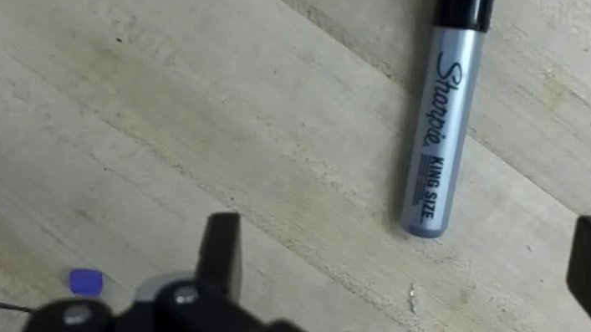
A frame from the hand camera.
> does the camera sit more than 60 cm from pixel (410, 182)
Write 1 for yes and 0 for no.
0
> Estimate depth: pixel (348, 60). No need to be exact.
11 in
